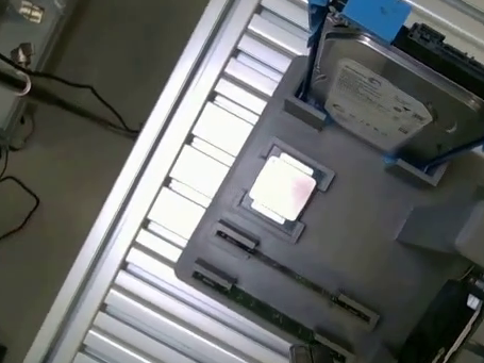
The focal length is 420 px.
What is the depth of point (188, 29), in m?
1.133
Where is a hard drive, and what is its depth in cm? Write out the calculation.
Position in the image: (414, 97)
Endpoints: (321, 37), (482, 137)
Apparent span = sqrt((482 - 321)**2 + (137 - 37)**2) = 190 px
Actual span ~ 9.7 cm
Distance = focal length * actual span / apparent span = 420 * 9.7 / 190 = 21.4 cm
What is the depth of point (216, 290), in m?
0.318
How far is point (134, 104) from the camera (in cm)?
115.1
